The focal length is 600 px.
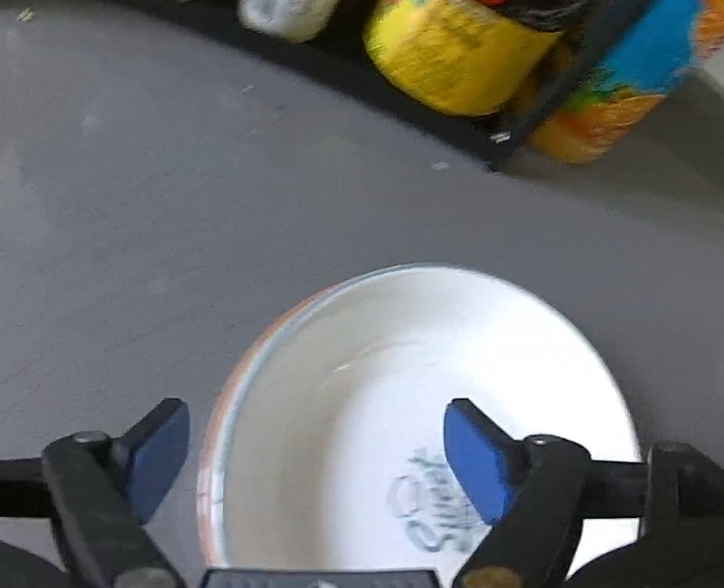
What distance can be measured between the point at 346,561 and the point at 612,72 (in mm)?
308

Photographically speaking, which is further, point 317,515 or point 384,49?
point 384,49

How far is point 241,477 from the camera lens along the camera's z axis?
0.224 m

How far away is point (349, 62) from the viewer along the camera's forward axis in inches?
13.49

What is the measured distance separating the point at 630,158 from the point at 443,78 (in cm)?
21.8

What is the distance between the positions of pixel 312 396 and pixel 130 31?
0.237m

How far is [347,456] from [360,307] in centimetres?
6.8

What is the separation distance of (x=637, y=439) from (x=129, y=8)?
41.7 cm

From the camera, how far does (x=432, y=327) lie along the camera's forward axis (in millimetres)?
291

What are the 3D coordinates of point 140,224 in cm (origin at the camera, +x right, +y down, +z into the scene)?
(-10.6, -3.3, 27.1)

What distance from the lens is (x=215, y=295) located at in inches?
10.77

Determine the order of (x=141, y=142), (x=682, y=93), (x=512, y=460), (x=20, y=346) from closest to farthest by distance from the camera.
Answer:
1. (x=512, y=460)
2. (x=20, y=346)
3. (x=141, y=142)
4. (x=682, y=93)

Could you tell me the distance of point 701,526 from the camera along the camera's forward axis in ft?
0.221

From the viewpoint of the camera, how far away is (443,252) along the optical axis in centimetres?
33.4

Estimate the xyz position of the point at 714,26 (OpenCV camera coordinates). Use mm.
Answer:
(203, -147, 269)

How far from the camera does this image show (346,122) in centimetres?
34.3

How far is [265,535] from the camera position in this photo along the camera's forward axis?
227 millimetres

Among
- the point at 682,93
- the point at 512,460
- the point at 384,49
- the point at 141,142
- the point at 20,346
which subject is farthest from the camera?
the point at 682,93

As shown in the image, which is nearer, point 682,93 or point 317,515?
point 317,515

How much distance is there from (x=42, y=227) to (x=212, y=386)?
111mm

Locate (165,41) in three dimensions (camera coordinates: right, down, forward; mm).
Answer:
(-115, -150, 316)

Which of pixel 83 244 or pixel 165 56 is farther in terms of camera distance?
pixel 165 56

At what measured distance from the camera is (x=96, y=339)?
244mm
